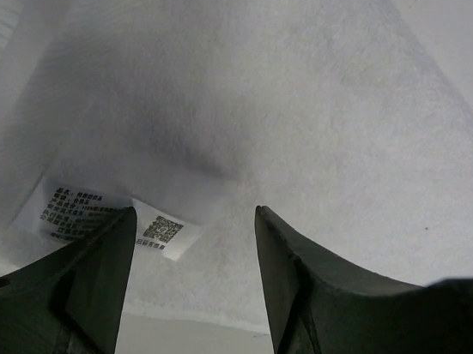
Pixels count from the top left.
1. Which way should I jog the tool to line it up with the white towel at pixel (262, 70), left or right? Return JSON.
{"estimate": "right"}
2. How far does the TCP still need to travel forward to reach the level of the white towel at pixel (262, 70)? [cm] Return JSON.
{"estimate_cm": 4.6}
